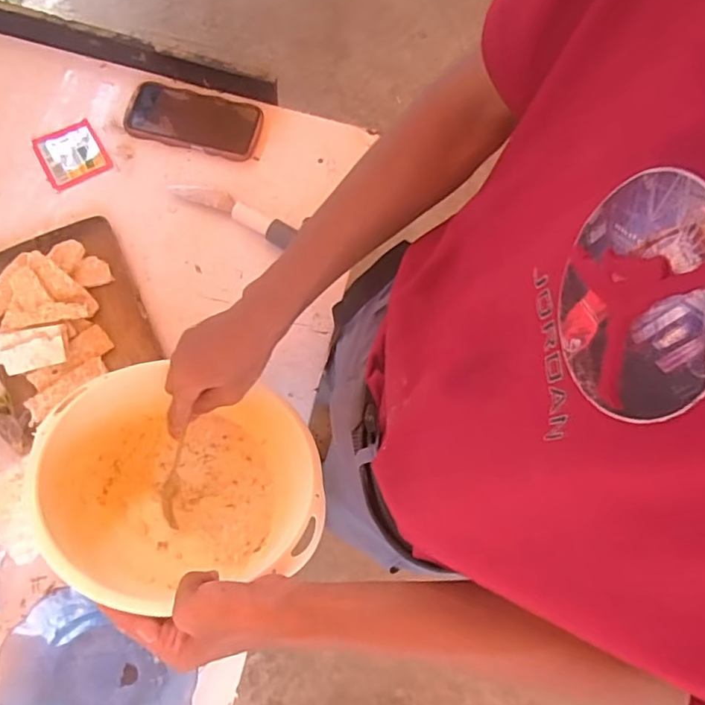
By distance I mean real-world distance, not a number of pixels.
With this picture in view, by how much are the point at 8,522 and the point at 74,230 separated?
0.332 meters

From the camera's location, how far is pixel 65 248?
63.0cm

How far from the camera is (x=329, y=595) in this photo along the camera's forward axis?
39.8 centimetres

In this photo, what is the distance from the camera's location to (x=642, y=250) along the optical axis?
0.213 metres

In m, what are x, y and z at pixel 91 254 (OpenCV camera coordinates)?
(-0.304, -0.114, 0.642)

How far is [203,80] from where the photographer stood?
2.422 feet

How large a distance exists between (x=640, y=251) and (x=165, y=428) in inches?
19.30

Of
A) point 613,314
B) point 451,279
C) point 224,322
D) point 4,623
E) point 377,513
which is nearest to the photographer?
point 613,314

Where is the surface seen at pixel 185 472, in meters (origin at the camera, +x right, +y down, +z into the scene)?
(-0.170, 0.121, 0.572)

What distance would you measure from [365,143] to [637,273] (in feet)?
1.959

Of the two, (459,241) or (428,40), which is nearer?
(459,241)

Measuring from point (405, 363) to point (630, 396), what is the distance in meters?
0.194

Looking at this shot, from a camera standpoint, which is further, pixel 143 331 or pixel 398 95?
pixel 398 95

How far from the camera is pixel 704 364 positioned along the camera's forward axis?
7.47 inches

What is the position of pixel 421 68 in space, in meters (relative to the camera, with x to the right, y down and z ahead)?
(0.212, -0.892, 1.792)

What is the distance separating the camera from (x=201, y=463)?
0.581 metres

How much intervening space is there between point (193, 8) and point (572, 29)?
5.986ft

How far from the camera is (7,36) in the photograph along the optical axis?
73.9cm

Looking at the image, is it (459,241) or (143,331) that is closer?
(459,241)

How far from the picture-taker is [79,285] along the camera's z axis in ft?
2.024

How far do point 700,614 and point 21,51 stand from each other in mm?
920

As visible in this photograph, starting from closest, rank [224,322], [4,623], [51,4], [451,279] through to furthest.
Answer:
[451,279] → [224,322] → [4,623] → [51,4]

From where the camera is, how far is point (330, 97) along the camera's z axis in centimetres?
172.7
